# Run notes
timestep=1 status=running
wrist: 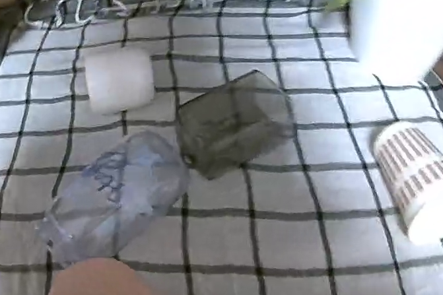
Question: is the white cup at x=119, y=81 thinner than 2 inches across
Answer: no

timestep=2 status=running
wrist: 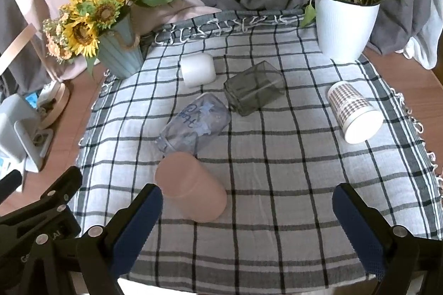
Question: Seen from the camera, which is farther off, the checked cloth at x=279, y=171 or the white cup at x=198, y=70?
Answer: the white cup

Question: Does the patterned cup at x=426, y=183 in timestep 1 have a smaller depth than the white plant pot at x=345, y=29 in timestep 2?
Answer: yes

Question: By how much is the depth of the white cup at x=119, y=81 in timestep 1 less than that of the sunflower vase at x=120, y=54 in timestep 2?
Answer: 3.0 inches

